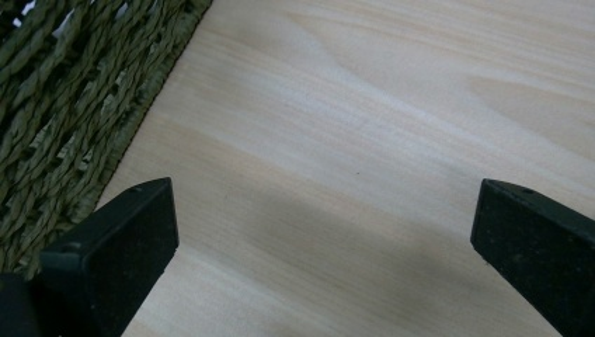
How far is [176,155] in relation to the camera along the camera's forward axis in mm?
137

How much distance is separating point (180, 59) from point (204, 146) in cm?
4.7

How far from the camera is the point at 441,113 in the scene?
126 mm

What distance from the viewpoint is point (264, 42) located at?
0.144 meters

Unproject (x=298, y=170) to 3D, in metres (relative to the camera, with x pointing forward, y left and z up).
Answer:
(0.129, -0.001, -0.001)

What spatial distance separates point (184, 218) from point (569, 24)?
7.15 inches

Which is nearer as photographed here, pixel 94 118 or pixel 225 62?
pixel 94 118

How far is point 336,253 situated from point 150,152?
3.69 inches

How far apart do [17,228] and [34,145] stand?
0.103 ft

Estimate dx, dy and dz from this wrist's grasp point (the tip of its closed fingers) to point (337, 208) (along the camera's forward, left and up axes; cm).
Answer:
(1.1, -0.7, -1.0)

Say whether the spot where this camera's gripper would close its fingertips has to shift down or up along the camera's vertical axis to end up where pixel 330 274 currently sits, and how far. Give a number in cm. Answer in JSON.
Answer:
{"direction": "down", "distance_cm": 3.5}

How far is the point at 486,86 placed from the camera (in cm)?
12.6

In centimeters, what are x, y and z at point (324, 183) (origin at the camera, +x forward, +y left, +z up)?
(12.6, -1.1, -0.6)

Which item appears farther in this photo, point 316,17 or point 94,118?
point 316,17

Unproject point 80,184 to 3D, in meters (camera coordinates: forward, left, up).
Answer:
(0.123, 0.088, -0.007)

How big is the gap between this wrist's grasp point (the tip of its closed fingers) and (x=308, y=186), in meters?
0.015

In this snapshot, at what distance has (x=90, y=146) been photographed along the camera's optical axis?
4.73 inches

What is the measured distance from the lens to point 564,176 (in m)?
0.114

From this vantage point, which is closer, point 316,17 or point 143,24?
point 143,24

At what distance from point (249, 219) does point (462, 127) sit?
9.5cm

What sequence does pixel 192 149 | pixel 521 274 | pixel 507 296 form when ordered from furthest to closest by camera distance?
1. pixel 192 149
2. pixel 507 296
3. pixel 521 274

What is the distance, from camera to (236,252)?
124mm

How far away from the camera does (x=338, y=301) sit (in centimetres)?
11.5

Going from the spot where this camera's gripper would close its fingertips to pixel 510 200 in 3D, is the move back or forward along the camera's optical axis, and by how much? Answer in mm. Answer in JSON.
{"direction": "back", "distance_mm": 37}

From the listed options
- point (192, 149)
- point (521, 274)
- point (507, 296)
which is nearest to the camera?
point (521, 274)

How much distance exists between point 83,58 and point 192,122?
4.7 centimetres

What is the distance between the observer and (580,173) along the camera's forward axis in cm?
11.4
